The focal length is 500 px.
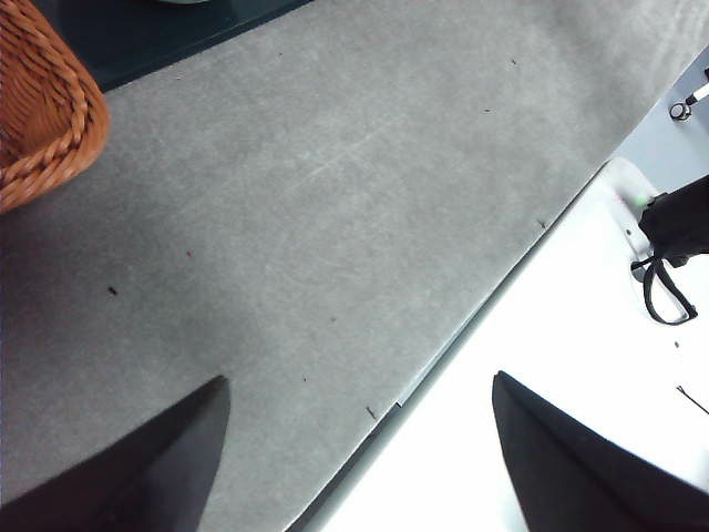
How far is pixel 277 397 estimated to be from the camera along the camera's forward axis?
0.921 ft

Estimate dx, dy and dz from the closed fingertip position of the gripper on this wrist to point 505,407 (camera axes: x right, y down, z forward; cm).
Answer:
(3.0, 0.1, -1.3)

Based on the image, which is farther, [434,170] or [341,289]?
[434,170]

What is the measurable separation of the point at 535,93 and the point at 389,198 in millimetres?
207

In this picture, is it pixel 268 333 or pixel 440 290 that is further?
pixel 440 290

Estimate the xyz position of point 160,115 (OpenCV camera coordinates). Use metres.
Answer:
(-0.121, -0.090, 0.300)

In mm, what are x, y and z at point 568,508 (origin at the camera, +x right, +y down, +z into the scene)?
(35, 41, 85)

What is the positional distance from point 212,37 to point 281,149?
8.5 centimetres

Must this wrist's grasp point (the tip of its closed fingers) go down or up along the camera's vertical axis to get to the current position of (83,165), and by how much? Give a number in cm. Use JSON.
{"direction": "up", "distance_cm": 7.3}

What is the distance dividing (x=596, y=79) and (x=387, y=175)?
0.959ft

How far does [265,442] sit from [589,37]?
1.680 ft

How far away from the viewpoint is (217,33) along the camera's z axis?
1.087 ft

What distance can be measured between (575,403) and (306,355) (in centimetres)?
20.8

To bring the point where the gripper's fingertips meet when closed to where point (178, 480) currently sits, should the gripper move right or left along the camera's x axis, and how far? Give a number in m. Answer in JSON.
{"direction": "left", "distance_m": 0.035}

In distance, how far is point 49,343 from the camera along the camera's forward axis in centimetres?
24.2

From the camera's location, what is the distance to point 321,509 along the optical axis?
0.273 meters

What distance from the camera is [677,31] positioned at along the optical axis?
619mm

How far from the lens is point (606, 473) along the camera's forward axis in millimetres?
77

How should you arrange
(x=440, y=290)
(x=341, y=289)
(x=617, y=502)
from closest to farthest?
(x=617, y=502) → (x=341, y=289) → (x=440, y=290)

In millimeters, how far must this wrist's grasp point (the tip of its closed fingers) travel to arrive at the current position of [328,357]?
180

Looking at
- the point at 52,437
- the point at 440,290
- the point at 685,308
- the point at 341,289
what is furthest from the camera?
the point at 685,308

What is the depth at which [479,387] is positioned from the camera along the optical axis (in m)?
0.338

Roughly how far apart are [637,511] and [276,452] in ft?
0.755

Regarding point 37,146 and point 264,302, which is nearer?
point 37,146

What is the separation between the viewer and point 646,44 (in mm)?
575

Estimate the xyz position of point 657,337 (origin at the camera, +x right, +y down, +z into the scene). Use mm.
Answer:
(249, 60, 429)

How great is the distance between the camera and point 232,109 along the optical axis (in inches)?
12.68
